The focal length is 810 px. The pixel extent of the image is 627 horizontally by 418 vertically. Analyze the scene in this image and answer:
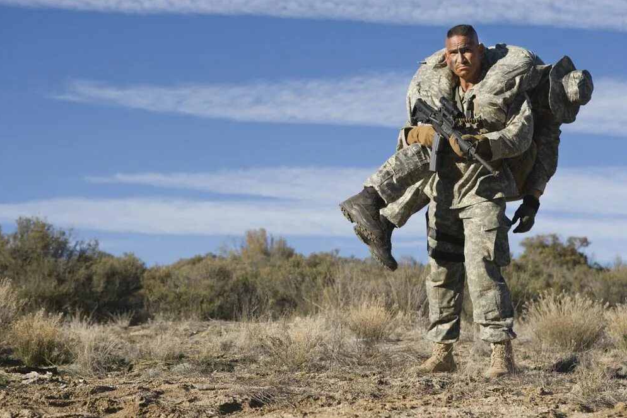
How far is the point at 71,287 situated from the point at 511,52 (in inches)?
390

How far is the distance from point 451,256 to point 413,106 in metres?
1.35

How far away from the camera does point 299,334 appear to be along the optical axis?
802 cm

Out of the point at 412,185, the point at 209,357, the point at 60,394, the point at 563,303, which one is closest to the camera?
the point at 60,394

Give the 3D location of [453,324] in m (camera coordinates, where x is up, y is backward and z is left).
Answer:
(-1.02, -7.12, -1.24)

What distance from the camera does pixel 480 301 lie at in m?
6.66

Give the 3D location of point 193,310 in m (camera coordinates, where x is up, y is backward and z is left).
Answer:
(-1.77, -14.05, 2.09)

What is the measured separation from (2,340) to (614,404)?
6631 millimetres

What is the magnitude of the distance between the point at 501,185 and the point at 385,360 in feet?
7.37

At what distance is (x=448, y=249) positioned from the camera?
23.1ft

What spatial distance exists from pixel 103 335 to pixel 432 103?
5163mm

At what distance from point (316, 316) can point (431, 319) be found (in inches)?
161

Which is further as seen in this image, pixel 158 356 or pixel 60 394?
pixel 158 356

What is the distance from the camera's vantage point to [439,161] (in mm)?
6384

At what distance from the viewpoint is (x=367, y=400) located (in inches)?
212

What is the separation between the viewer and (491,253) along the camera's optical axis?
654cm

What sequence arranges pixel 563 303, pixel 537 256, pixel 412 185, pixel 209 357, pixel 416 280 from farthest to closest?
1. pixel 537 256
2. pixel 416 280
3. pixel 563 303
4. pixel 209 357
5. pixel 412 185

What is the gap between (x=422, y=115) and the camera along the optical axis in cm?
671

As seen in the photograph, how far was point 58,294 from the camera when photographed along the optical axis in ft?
46.2

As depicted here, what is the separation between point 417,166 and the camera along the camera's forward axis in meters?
6.64

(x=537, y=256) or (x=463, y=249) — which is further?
(x=537, y=256)

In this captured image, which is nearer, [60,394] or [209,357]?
[60,394]

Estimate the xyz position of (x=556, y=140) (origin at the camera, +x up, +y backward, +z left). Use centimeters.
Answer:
(61, -713, -215)
